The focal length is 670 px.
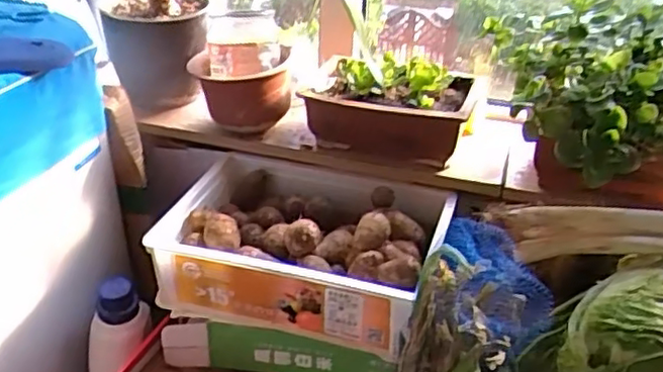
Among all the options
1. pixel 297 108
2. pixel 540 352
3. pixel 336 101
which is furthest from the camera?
pixel 297 108

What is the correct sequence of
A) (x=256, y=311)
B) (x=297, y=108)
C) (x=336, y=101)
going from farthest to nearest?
(x=297, y=108), (x=336, y=101), (x=256, y=311)

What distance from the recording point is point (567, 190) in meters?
0.941

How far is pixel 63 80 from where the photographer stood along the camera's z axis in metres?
0.860

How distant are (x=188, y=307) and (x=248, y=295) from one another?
3.82 inches

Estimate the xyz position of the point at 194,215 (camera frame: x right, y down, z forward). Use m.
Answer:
(-0.193, 0.042, 0.943)

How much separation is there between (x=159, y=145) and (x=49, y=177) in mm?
263

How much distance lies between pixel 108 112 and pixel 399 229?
47.7 centimetres

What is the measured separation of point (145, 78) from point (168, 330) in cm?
42.5

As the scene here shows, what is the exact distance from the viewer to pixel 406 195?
0.974 m

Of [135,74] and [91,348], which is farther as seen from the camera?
[135,74]

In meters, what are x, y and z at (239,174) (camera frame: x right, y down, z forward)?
(-0.149, -0.019, 1.075)

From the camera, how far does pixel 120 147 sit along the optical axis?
1022 millimetres

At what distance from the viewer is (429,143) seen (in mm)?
977

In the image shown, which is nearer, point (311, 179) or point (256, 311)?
point (256, 311)

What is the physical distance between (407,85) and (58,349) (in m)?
0.630

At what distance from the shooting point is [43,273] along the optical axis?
0.860 m

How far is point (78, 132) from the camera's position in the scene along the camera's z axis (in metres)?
0.904

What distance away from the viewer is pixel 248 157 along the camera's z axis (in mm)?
1072

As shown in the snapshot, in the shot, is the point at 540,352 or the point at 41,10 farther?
the point at 41,10

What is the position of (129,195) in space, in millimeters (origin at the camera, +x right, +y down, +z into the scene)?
(-317, 15, 1053)

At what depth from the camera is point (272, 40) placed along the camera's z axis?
3.420ft

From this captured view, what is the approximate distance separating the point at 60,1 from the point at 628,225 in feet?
3.427
